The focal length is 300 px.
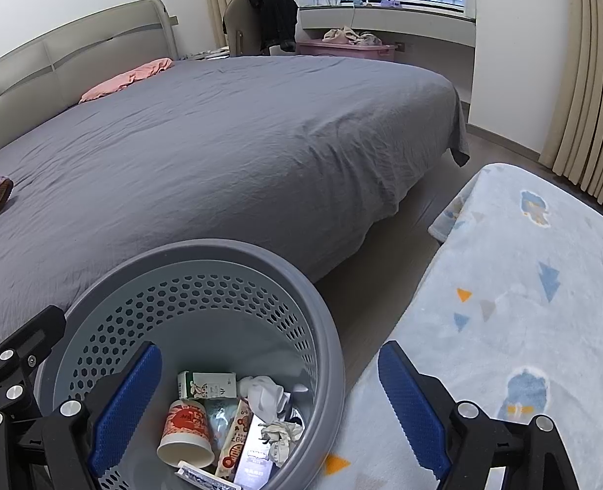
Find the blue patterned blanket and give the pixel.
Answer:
(538,330)

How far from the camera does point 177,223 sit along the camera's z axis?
0.334 m

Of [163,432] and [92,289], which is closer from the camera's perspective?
[92,289]

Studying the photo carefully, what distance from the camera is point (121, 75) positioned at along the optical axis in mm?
1507

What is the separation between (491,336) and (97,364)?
0.378 metres

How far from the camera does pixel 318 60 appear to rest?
1023 millimetres

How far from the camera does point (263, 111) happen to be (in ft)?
1.747

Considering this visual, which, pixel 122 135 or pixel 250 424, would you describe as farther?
pixel 122 135

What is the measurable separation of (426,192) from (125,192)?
1073 mm

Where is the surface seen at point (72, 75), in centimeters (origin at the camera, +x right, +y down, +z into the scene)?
(-146.4, -119.5, 134.1)

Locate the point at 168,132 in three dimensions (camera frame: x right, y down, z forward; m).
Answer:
(-0.244, -0.217, 0.504)

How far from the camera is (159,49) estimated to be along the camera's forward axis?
5.668ft

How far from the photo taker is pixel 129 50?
1.548 metres

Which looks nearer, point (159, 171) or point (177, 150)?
point (159, 171)

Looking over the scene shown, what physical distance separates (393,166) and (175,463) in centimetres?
67.7

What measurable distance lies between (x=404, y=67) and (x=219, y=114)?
27.64 inches

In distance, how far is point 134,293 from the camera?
0.281m

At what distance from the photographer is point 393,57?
1.944 metres
